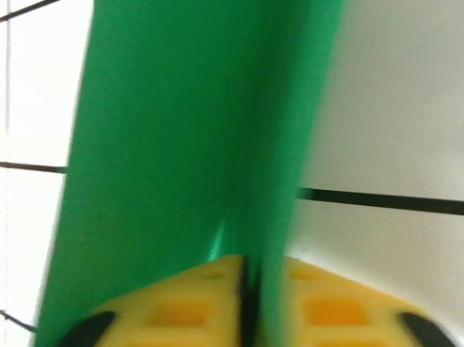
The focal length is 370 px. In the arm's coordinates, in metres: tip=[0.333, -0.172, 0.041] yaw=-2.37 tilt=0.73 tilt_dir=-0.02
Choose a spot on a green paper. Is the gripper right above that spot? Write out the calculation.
Green paper: pixel (219, 2)
Spot straight below the gripper: (316, 241)
Offset right in the picture ≈ -0.028 m
Offset up in the picture ≈ 0.082 m
Picture right, in the arm's axes = (cos(yaw), sin(yaw)) = (cos(-2.37), sin(-2.37)) = (-0.717, -0.697)
Picture up, in the arm's axes = (-sin(yaw), cos(yaw)) = (0.697, -0.717)
Move = offset right * picture right + offset up * picture up = -0.028 * (-0.717, -0.697) + 0.082 * (0.697, -0.717) = (0.077, -0.039) m
Target = tip + move = (0.333, -0.172) + (0.077, -0.039) = (0.410, -0.211) m
Length of the move = sqrt(0.077^2 + (-0.039)^2) = 0.086 m
Lined up (within 0.02 m)? 0.086 >= 0.02, so no
